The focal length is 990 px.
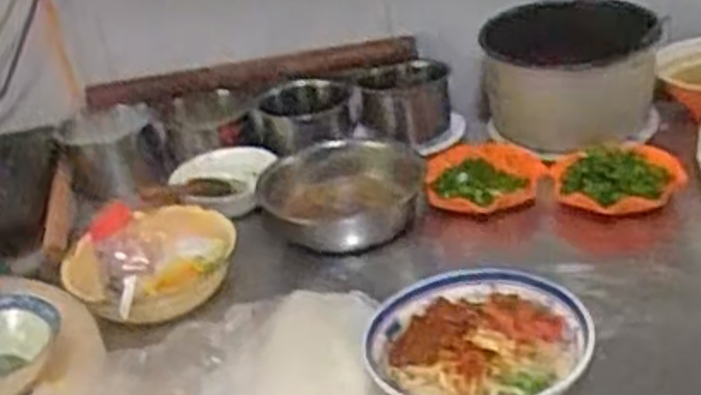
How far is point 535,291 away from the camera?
0.94 m

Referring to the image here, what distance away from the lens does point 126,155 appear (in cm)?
140.8

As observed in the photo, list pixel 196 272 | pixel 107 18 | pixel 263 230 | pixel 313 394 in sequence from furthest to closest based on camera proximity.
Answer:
1. pixel 107 18
2. pixel 263 230
3. pixel 196 272
4. pixel 313 394

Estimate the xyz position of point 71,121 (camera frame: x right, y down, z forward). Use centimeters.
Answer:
(-38.3, -10.5, 137.7)

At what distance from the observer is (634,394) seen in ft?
3.42

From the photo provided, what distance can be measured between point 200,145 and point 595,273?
1.897 ft

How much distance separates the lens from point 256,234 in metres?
1.21

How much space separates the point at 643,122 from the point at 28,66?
0.83 meters

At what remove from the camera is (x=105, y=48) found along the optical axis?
4.427 feet

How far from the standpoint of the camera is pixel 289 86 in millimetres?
1388

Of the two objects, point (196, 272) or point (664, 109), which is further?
point (664, 109)

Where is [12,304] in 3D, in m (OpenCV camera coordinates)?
(-0.326, 0.104, 0.966)

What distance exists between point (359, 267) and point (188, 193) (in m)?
0.24

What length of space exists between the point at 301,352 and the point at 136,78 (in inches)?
22.94

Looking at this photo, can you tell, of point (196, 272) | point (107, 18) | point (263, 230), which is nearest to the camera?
point (196, 272)

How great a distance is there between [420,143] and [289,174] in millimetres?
174

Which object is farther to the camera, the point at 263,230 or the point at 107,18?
the point at 107,18

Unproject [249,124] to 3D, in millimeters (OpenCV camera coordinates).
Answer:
(-138, -100, 1374)

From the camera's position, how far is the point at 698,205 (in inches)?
46.34

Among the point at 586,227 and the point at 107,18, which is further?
the point at 107,18

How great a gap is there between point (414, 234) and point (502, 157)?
163 millimetres

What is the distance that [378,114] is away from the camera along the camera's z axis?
132.7 cm

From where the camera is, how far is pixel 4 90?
1364 mm
